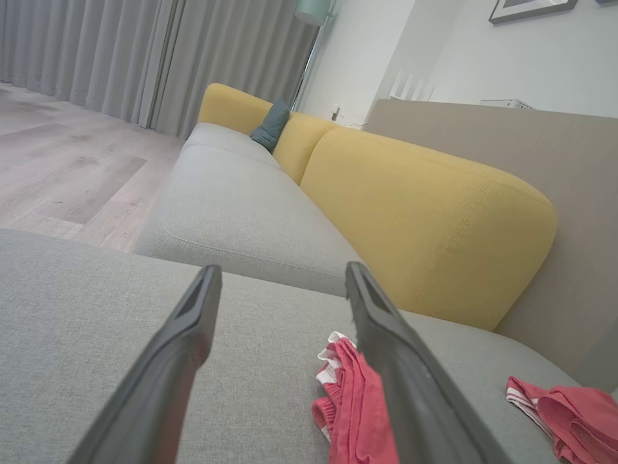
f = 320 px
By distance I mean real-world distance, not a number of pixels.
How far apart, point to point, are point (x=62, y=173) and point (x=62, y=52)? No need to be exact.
2.3 m.

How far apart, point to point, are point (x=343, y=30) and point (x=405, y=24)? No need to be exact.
1.1 m.

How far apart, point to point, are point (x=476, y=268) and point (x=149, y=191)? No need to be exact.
1.6 m.

